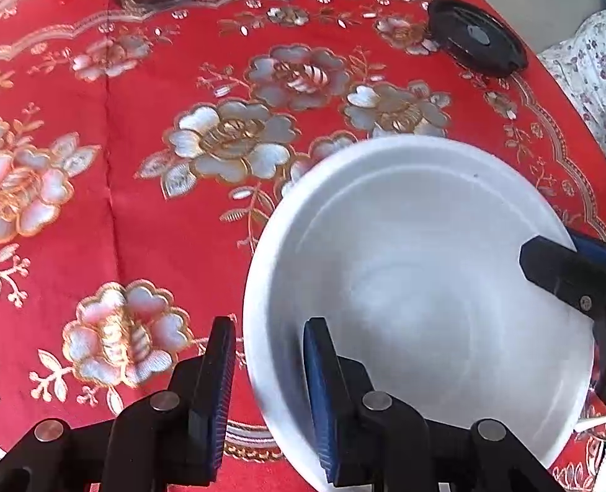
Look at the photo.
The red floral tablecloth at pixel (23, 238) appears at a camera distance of 0.139 m.
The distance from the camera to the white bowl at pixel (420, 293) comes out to 0.155 m.
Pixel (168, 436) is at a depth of 0.069 m.
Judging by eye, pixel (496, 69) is 0.224 m from the camera.
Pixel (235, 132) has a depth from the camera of 0.177 m.
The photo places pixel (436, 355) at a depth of 0.148 m.
